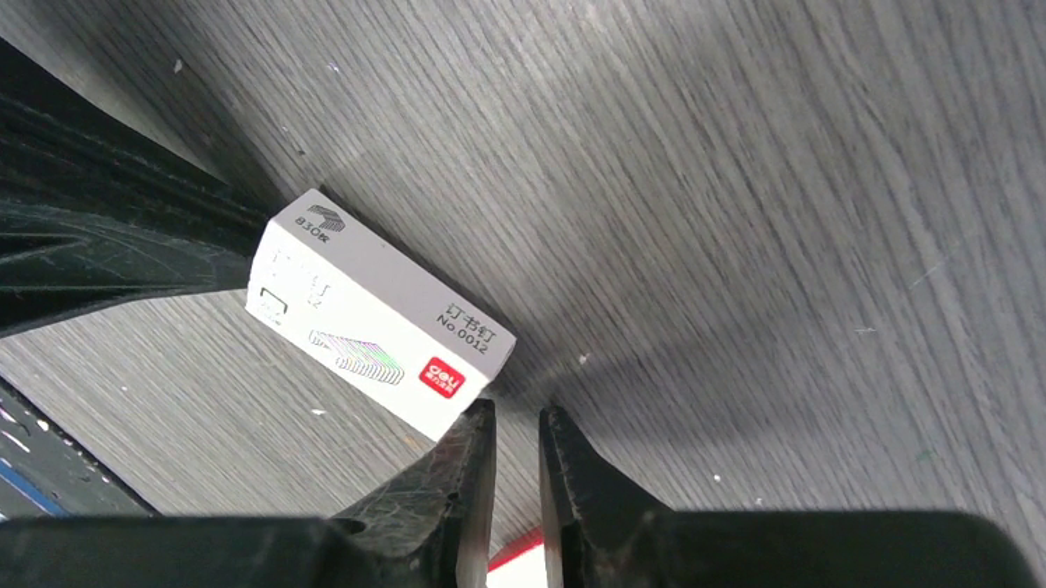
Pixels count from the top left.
The small white staple box has a width of 0.030 metres.
At full length, the small white staple box measures close to 0.054 metres.
